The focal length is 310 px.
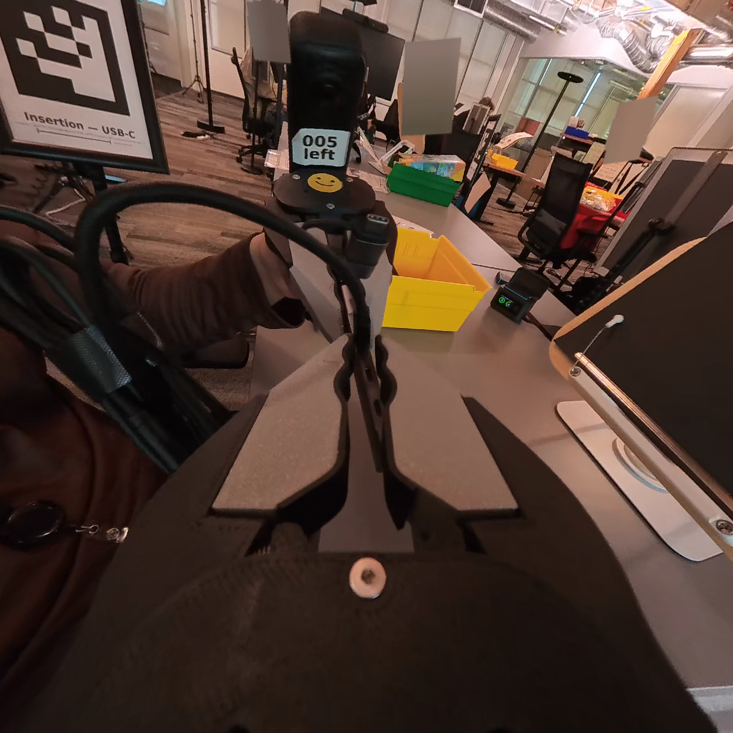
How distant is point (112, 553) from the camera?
0.262 metres

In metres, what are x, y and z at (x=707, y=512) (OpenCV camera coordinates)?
(0.310, 0.133, 0.279)

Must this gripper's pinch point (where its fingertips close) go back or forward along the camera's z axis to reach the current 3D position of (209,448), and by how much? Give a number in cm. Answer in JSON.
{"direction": "back", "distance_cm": 7.6}

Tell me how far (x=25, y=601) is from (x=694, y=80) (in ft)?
27.636

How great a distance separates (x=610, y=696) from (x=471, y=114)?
5009 mm

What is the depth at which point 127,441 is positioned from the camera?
0.327 meters

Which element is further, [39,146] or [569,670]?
[39,146]

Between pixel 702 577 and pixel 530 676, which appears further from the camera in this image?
pixel 702 577

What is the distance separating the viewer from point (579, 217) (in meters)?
2.319

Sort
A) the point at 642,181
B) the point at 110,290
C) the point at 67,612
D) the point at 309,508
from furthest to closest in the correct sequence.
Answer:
the point at 642,181
the point at 67,612
the point at 110,290
the point at 309,508

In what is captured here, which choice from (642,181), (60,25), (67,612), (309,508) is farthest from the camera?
(642,181)

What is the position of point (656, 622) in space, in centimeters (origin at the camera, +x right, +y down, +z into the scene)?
(27.0, 23.9, 28.6)

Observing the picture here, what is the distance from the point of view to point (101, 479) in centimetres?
27.8

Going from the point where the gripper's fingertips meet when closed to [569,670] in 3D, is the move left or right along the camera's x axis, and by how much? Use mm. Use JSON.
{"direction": "right", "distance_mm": 27}

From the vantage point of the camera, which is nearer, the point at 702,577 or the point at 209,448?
the point at 209,448

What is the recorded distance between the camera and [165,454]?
0.356 feet

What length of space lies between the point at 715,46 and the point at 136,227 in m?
7.489

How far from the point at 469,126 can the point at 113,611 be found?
504.2 cm

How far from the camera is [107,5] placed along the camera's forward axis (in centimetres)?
53.6

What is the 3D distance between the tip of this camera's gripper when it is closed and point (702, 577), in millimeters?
472

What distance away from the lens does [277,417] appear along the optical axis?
8.7cm

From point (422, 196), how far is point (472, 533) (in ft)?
4.727

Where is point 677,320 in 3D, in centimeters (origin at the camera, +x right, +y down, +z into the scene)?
(36.4, -5.3, 35.9)

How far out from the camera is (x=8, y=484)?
0.761 ft

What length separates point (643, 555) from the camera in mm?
334

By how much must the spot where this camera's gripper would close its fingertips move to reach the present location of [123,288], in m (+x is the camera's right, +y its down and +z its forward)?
(-0.251, -0.066, 0.165)
